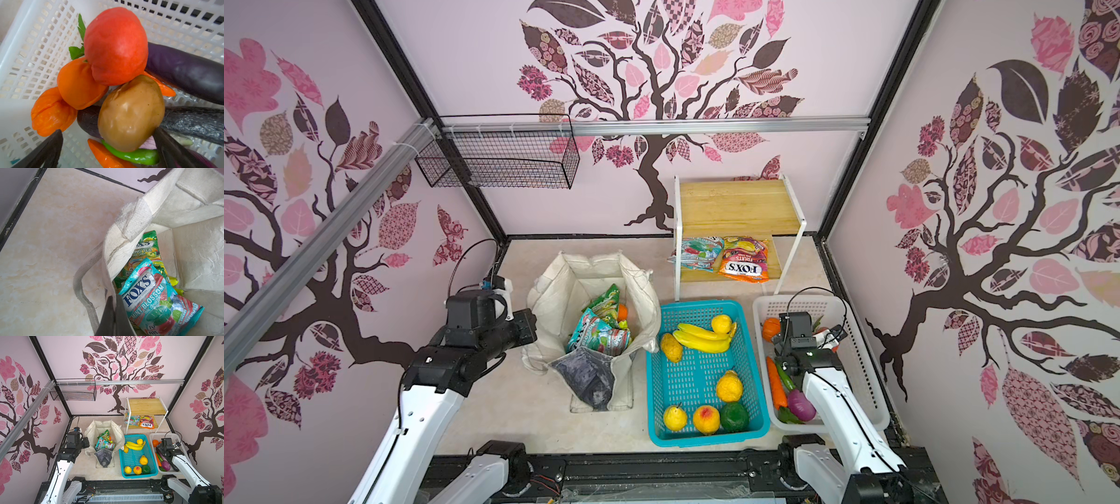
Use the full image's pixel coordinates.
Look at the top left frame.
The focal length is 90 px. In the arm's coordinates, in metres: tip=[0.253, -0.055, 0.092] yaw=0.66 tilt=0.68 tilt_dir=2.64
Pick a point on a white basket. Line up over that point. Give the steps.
White basket: at (21, 57)
Spot straight below the gripper: (107, 133)
Error right in the picture ≈ -0.122 m
Error up in the picture ≈ 0.084 m
Picture right, in the arm's axes = (cos(yaw), sin(yaw)) = (cos(0.66), sin(0.66)) = (0.790, 0.613)
Picture up, in the arm's axes = (-sin(yaw), cos(yaw)) = (-0.613, 0.790)
Move = error right · picture right + error up · picture up = -0.122 · (0.790, 0.613) + 0.084 · (-0.613, 0.790) = (-0.148, -0.008) m
New position = tip + move = (0.253, -0.055) + (-0.148, -0.008) = (0.105, -0.063) m
Length of the move = √((-0.148)² + (-0.008)²) = 0.148 m
Lined up already (within 0.02 m)? 0.148 ≥ 0.02, so no
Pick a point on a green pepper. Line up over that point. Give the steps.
Green pepper: at (135, 155)
Spot straight below the gripper: (107, 133)
Error right in the picture ≈ 0.023 m
Error up in the picture ≈ -0.046 m
Picture right, in the arm's axes = (cos(yaw), sin(yaw)) = (cos(0.66), sin(0.66)) = (0.790, 0.613)
Picture up, in the arm's axes = (-sin(yaw), cos(yaw)) = (-0.613, 0.790)
Move = error right · picture right + error up · picture up = 0.023 · (0.790, 0.613) + (-0.046) · (-0.613, 0.790) = (0.046, -0.022) m
New position = tip + move = (0.253, -0.055) + (0.046, -0.022) = (0.299, -0.077) m
Length of the move = √(0.046² + (-0.022)²) = 0.051 m
Lined up already (within 0.02 m)? 0.051 ≥ 0.02, so no
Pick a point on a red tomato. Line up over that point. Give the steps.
Red tomato: at (116, 45)
Spot straight below the gripper: (107, 133)
Error right in the picture ≈ 0.015 m
Error up in the picture ≈ 0.072 m
Picture right, in the arm's axes = (cos(yaw), sin(yaw)) = (cos(0.66), sin(0.66)) = (0.790, 0.613)
Picture up, in the arm's axes = (-sin(yaw), cos(yaw)) = (-0.613, 0.790)
Move = error right · picture right + error up · picture up = 0.015 · (0.790, 0.613) + 0.072 · (-0.613, 0.790) = (-0.032, 0.066) m
New position = tip + move = (0.253, -0.055) + (-0.032, 0.066) = (0.221, 0.011) m
Length of the move = √((-0.032)² + 0.066²) = 0.073 m
Lined up already (within 0.02 m)? 0.073 ≥ 0.02, so no
